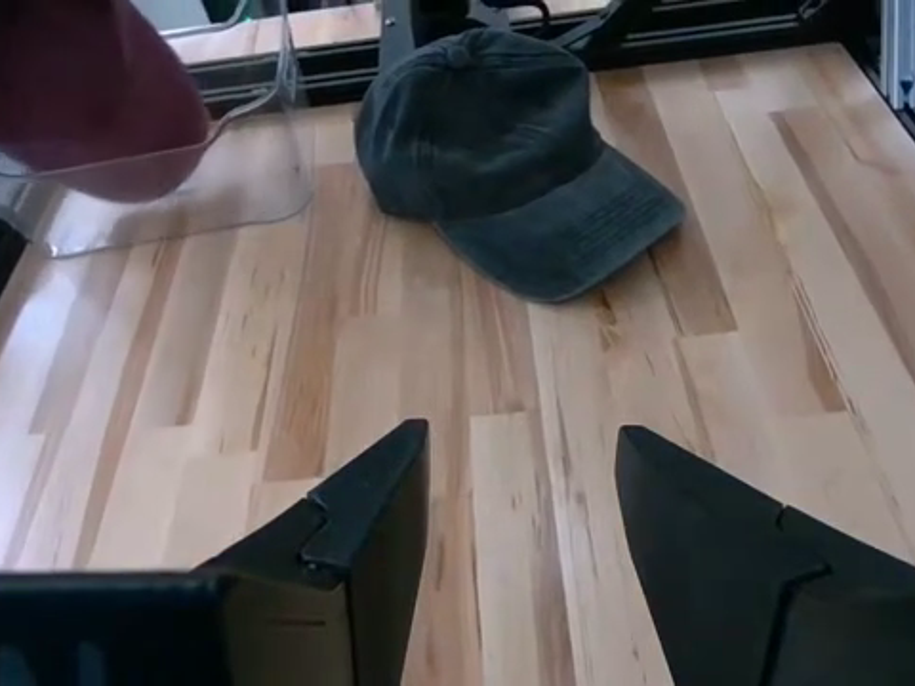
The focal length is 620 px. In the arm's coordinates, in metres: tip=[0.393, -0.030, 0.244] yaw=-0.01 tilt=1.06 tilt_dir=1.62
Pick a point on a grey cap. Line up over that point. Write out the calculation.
Grey cap: at (508, 155)
Where the gripper would land: below the image
Offset right in the image: about -0.010 m
Offset up in the image: about 0.327 m
Image right, in the arm's axes = (cos(yaw), sin(yaw)) = (cos(-0.01), sin(-0.01)) = (1.000, -0.010)
Image up, in the arm's axes = (-sin(yaw), cos(yaw)) = (0.010, 1.000)
Move = offset right * image right + offset up * image up = -0.010 * (1.000, -0.010) + 0.327 * (0.010, 1.000) = (-0.007, 0.327) m
New position = tip + move = (0.393, -0.030) + (-0.007, 0.327) = (0.386, 0.297) m
Length of the move = sqrt((-0.007)^2 + 0.327^2) = 0.327 m
Lined up before moving (within 0.02 m)? 0.327 >= 0.02, so no
